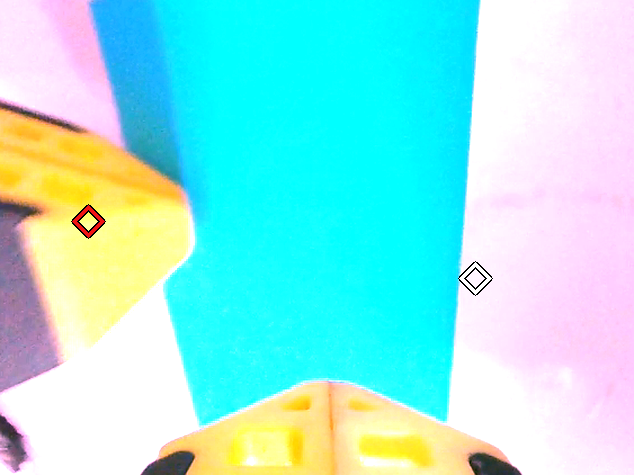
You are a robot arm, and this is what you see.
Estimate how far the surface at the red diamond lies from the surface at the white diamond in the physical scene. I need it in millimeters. 77 millimeters
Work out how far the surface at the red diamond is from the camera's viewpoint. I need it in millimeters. 87 millimeters
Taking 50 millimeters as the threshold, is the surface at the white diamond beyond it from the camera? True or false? true
